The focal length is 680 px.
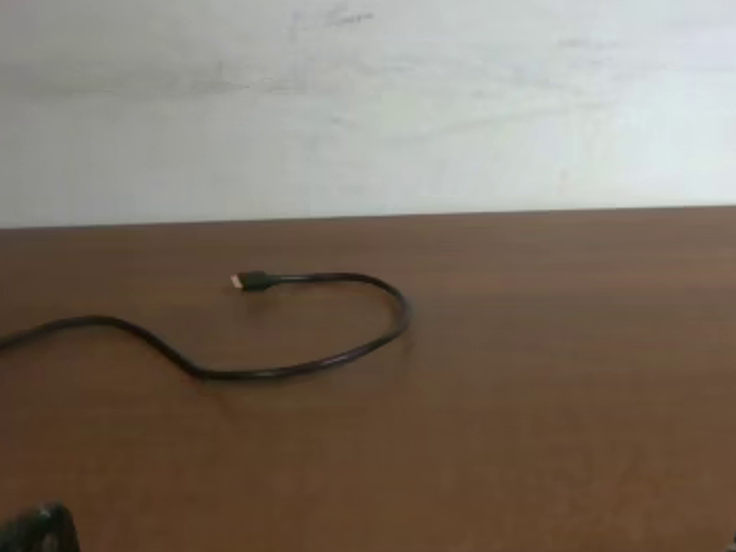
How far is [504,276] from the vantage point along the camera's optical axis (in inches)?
20.34

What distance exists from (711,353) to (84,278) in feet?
1.524

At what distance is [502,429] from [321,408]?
10.3 cm

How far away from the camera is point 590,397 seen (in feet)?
1.252

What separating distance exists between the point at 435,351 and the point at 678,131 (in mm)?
323

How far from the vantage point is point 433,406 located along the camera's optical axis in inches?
15.12

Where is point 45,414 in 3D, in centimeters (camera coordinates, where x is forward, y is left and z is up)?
(40.3, 18.6, -8.1)

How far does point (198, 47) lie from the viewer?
0.576 meters

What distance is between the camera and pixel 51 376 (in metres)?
0.436

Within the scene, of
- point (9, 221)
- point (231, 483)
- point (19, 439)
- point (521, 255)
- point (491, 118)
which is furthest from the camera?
point (9, 221)

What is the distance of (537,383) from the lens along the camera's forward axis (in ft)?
1.303

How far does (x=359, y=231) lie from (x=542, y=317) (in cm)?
20.1

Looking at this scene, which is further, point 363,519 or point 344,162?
point 344,162

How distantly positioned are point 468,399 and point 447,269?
0.161m

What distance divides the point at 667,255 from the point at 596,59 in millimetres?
173

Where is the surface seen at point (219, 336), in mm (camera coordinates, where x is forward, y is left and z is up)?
(466, 99, -41)

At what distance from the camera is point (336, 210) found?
636 millimetres

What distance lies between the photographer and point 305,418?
15.07 inches

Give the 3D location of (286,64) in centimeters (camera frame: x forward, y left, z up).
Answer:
(57.8, 6.7, 17.5)

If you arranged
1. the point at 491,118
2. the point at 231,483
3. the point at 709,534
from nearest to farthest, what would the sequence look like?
the point at 709,534
the point at 231,483
the point at 491,118

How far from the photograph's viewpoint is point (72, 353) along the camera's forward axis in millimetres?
459

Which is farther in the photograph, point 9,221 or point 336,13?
point 9,221

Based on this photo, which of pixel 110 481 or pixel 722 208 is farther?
pixel 722 208
